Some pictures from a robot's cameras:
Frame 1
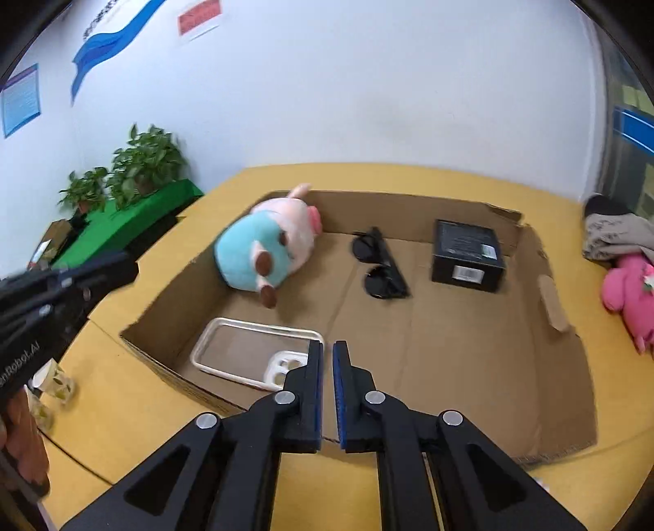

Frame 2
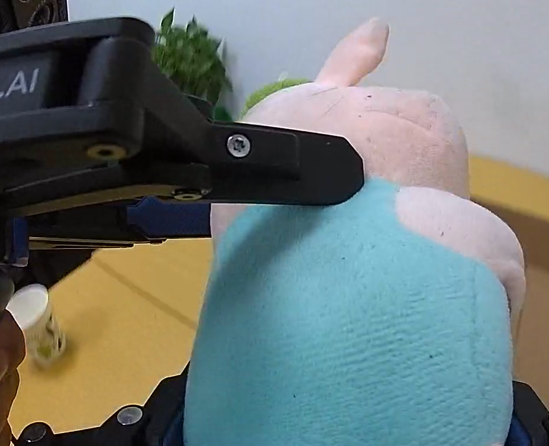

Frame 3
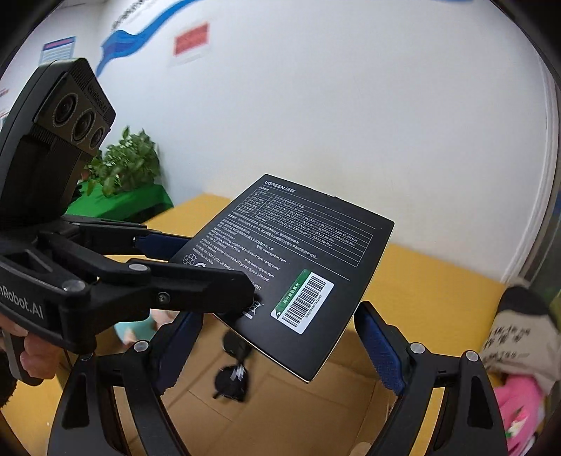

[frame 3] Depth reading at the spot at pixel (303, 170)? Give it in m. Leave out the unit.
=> 0.621
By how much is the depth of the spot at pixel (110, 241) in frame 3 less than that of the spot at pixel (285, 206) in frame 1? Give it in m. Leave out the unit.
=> 0.224
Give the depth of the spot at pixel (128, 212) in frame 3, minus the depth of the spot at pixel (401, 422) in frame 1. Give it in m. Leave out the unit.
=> 0.849
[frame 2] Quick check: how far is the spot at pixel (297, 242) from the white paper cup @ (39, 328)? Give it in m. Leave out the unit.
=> 0.353
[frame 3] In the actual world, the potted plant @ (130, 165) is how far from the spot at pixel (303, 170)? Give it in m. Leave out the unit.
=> 0.862
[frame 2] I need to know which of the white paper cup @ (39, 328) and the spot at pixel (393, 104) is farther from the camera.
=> white paper cup @ (39, 328)
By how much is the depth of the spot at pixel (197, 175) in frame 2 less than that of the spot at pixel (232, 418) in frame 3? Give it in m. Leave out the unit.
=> 0.160
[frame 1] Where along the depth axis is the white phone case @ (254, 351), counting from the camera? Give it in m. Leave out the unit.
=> 0.272
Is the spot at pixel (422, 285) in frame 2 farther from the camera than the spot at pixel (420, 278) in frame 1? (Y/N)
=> N
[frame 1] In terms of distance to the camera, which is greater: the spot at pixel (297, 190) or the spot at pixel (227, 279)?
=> spot at pixel (297, 190)
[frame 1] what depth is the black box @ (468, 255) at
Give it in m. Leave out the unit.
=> 0.282
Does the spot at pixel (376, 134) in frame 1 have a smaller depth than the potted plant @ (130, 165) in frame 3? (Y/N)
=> Y
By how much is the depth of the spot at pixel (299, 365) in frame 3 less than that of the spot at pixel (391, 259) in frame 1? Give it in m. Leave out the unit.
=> 0.250
